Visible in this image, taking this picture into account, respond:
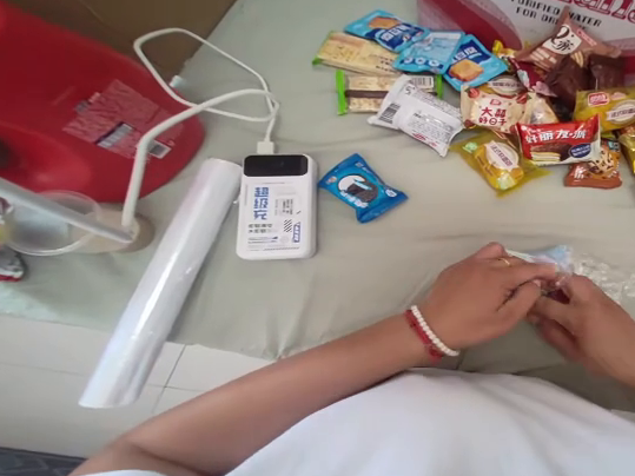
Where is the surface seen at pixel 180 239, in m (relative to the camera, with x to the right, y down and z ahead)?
(-0.118, 0.002, 0.455)

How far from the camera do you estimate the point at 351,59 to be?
466mm

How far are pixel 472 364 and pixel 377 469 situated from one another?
21.7cm

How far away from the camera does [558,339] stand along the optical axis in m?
0.291

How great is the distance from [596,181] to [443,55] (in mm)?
272

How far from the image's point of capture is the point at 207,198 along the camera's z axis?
459 mm

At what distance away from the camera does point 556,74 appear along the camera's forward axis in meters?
0.334

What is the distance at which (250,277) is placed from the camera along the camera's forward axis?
1.476 feet

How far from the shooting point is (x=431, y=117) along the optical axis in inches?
15.65

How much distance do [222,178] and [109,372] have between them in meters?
0.251

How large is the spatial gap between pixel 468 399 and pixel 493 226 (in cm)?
23.9

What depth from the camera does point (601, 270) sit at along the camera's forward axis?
1.058 ft

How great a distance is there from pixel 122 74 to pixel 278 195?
0.547 ft

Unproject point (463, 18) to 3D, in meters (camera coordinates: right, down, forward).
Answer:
(0.157, -0.341, 0.408)

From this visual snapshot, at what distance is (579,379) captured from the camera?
0.327 metres

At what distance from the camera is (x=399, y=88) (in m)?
0.416

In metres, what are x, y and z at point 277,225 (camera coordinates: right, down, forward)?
(-0.034, -0.016, 0.430)
